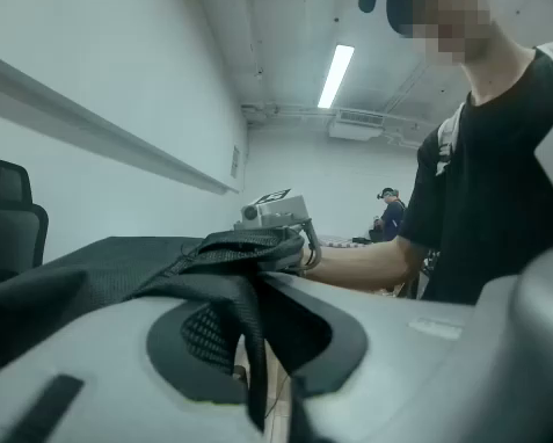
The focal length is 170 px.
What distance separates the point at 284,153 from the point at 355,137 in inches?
66.16

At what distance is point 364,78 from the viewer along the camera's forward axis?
7.219 ft

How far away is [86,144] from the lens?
540mm

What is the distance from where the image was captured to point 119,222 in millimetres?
900

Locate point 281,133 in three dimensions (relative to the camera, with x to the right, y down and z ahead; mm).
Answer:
(164, -2061, 3845)

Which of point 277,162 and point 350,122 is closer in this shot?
point 350,122

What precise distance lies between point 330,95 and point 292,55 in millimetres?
838

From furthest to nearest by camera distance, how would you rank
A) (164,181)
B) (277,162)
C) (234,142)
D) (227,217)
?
(277,162), (227,217), (234,142), (164,181)

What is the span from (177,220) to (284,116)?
3224 millimetres

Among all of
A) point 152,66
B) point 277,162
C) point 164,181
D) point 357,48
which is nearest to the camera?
point 152,66

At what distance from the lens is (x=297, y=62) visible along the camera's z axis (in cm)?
196.8

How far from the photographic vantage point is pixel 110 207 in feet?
2.642

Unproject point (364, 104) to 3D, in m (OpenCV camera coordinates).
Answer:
(1.855, -2.205, 2.920)

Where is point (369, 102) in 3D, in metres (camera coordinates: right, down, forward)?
(1.915, -2.199, 2.828)

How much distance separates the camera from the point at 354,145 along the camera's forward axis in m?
3.813

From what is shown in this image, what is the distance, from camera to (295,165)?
3888 millimetres

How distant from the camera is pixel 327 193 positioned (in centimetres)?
389.9

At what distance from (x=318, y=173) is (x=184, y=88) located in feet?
10.691

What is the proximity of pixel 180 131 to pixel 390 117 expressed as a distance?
3.857 meters

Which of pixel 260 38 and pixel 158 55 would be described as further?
pixel 260 38

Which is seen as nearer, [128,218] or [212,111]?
[128,218]

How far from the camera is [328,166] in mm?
3864

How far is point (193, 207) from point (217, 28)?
7.576ft
